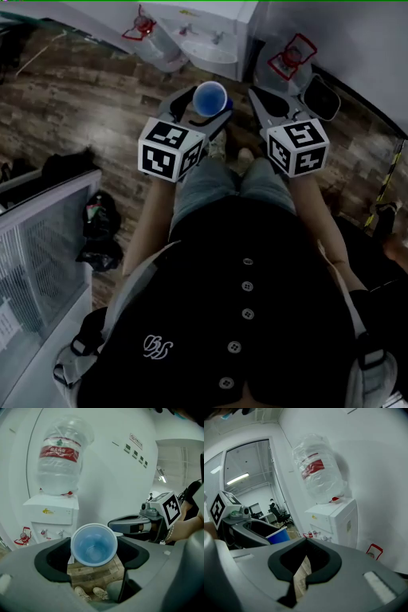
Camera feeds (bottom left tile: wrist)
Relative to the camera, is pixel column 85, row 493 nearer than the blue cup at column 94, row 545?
no
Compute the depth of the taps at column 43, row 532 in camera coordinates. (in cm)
Maybe 23.3 centimetres.
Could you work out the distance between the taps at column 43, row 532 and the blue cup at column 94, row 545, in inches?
That's roughly 13.2 inches.
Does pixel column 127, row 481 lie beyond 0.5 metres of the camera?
yes
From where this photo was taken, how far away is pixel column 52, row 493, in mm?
About 250 millimetres.
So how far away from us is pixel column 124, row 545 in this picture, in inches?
About 3.1 inches.
